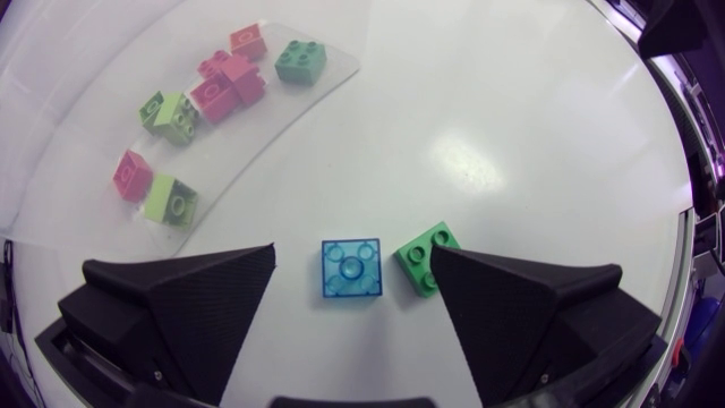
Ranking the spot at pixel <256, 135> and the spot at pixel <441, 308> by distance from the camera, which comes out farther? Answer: The spot at pixel <256, 135>
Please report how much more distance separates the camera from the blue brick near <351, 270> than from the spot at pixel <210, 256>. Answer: 6.1cm
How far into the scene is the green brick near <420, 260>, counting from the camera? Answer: 12.7cm
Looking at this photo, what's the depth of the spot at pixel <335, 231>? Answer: 15.6cm
